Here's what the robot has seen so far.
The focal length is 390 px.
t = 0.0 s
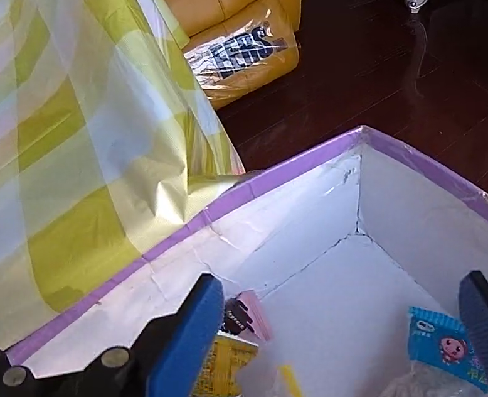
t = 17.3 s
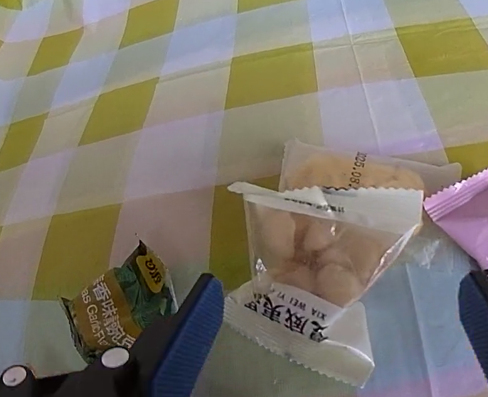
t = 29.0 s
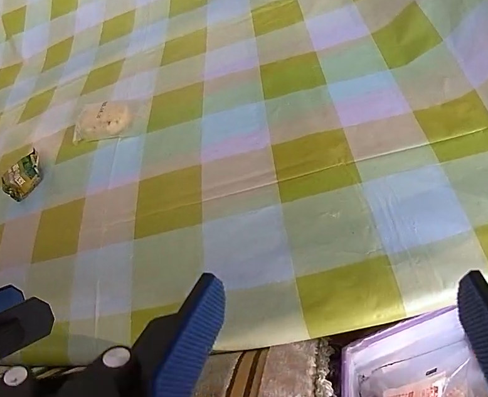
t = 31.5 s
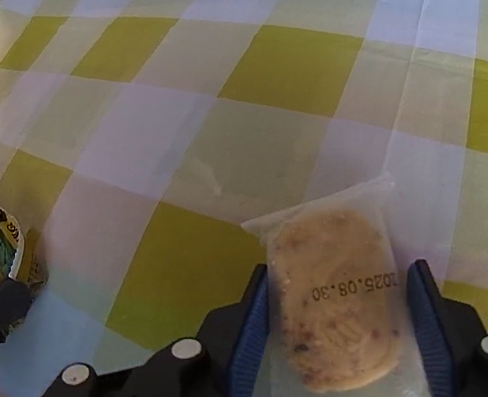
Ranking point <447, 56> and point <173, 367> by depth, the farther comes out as point <447, 56>.
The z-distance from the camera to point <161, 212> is 15 cm.
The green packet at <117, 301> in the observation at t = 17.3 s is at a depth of 15 cm.
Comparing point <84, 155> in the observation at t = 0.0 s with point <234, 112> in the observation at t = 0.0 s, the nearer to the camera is point <84, 155> in the observation at t = 0.0 s.
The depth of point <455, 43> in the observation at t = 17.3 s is 20 cm.
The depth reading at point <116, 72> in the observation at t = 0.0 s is 19 cm.
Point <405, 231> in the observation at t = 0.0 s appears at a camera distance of 24 cm.
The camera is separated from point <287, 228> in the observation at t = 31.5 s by 12 cm.
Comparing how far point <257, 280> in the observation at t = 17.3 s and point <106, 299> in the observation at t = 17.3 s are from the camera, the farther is point <106, 299> in the observation at t = 17.3 s.
